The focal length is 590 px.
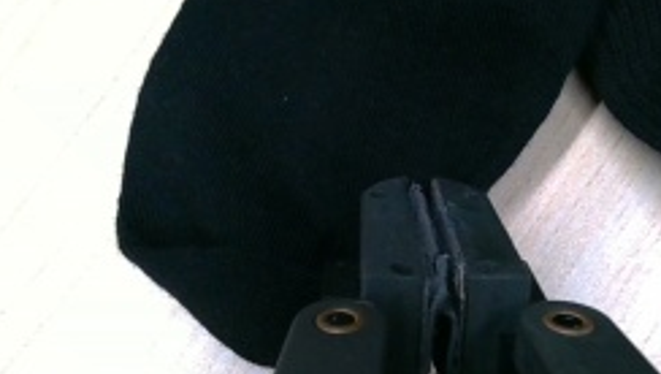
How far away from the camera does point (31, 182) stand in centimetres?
13.6

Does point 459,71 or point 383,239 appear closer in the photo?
point 383,239

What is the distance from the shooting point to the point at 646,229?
0.351 feet

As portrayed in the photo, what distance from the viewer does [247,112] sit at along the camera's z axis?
0.113 m

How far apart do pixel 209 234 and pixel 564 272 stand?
0.066 meters

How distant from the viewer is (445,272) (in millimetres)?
79

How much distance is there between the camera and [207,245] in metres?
0.107

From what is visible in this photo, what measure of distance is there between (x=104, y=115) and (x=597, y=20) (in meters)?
0.105

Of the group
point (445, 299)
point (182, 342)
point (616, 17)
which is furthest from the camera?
point (182, 342)

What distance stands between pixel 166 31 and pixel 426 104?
63 millimetres

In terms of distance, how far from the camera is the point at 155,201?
11.0 cm

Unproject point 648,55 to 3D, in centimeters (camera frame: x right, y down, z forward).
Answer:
(5.4, -2.2, 9.6)

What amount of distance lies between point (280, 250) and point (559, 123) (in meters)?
0.060

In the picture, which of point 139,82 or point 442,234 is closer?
point 442,234

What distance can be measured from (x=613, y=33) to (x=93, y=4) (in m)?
0.116

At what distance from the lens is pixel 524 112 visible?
0.367 feet

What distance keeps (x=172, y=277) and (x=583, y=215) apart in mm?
80

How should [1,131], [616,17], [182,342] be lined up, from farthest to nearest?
1. [1,131]
2. [182,342]
3. [616,17]

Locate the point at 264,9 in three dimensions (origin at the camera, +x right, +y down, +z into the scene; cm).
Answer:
(-1.3, -3.5, 11.7)

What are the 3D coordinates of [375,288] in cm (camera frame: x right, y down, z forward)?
(0.6, 1.3, 7.7)

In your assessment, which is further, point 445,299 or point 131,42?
point 131,42

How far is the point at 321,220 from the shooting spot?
0.105 meters

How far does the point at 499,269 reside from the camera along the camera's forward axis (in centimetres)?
7.3
